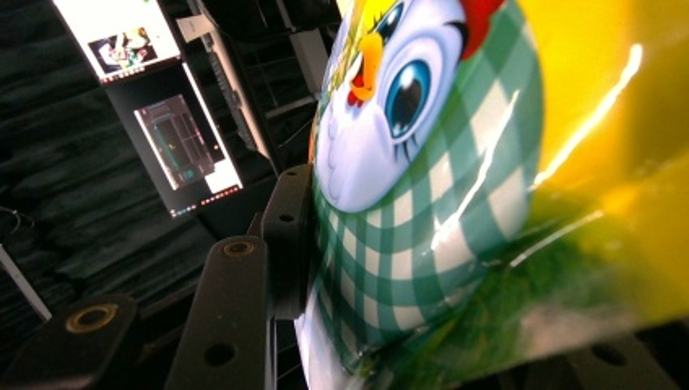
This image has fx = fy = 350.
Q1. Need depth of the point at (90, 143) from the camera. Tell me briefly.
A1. Somewhere near 1.78 m.

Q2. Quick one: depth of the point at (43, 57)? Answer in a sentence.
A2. The point at (43, 57) sits about 1.65 m away.

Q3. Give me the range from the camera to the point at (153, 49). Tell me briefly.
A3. About 1.42 m.

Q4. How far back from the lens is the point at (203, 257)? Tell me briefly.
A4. Close to 2.06 m.

